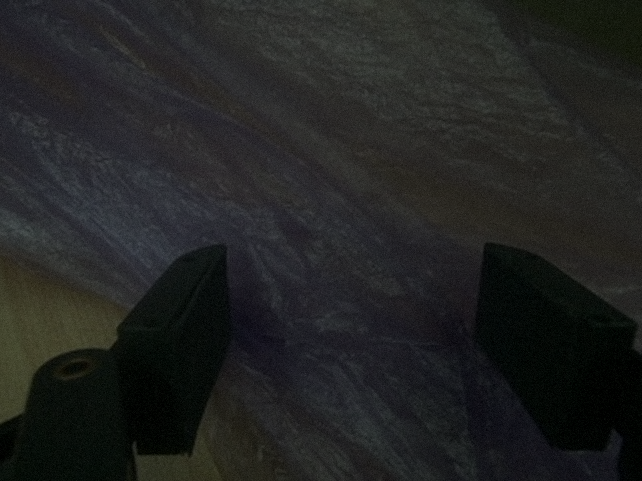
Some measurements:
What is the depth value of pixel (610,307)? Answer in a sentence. I'd say 2.8 in.
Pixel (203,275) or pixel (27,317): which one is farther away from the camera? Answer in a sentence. Pixel (27,317) is the farther one.
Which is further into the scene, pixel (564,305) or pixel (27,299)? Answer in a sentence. Pixel (27,299) lies farther out.
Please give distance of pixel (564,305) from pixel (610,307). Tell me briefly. roughly 0.3 in
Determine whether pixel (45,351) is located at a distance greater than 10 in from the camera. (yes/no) no
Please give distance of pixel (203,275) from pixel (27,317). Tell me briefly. Around 2.4 in, point to point.
